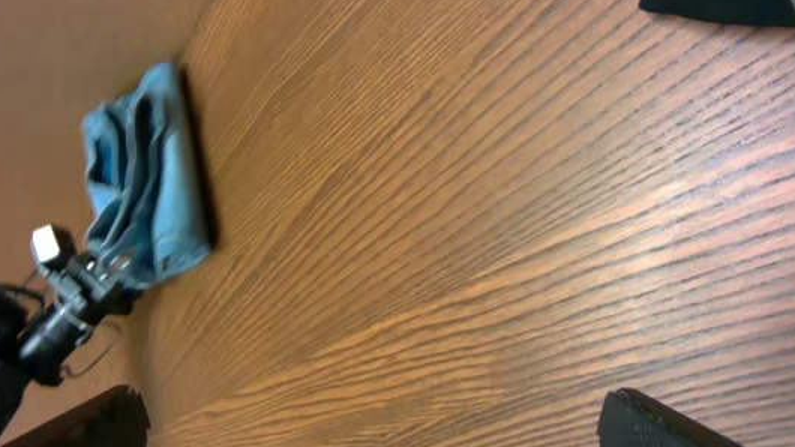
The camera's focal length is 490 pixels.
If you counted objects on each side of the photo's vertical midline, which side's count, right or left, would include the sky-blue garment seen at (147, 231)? left
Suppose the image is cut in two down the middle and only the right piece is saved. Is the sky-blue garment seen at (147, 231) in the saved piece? no
